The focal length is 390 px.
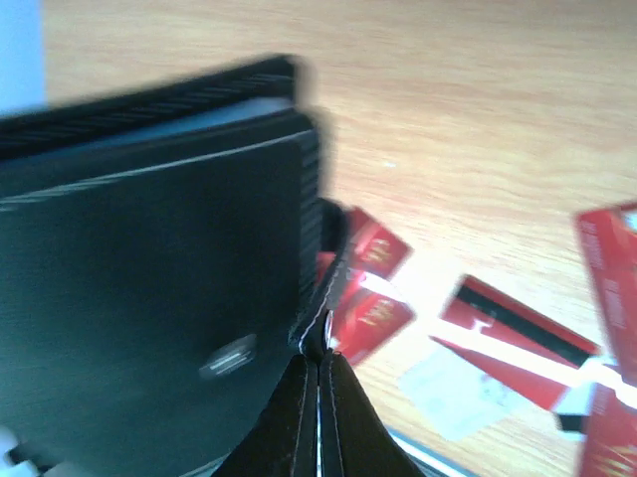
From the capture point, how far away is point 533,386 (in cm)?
24.7

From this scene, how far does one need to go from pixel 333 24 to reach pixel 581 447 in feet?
1.044

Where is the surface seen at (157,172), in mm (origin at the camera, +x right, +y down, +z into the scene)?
(-24, -9, 58)

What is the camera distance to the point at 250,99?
0.068 m

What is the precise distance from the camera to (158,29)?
355 mm

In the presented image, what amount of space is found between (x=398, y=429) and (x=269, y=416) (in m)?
0.282

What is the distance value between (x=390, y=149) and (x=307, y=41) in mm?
102

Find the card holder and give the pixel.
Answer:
(149,298)

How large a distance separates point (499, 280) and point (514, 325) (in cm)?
3.0

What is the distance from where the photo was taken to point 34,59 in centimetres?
49.1

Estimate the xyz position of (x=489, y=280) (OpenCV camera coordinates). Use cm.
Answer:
(11.1, 2.9, 25.0)

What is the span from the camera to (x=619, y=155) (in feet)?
0.666

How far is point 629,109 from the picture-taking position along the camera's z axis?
198mm

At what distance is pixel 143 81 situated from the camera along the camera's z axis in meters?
0.379

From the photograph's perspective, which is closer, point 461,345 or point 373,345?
point 461,345

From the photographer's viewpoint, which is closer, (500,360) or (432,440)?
(500,360)

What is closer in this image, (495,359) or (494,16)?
(494,16)

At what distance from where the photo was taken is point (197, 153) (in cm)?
5.9
